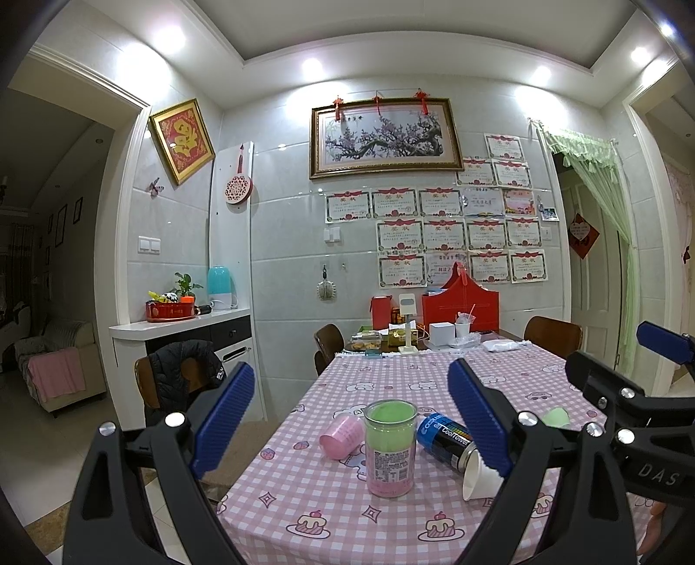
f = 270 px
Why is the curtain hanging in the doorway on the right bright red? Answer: The curtain in that doorway is actually pale green, not bright red.
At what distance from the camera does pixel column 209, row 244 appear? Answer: About 1.70 meters
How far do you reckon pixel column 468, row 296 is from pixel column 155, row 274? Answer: About 1.69 meters
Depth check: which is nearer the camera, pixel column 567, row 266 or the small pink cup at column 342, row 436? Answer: The small pink cup at column 342, row 436
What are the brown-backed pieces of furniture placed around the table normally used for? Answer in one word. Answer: Sitting
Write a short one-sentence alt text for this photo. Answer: Black gripper jaws with blue pads reach toward a dining table with a checked cloth, in a room with certificates on the wall.
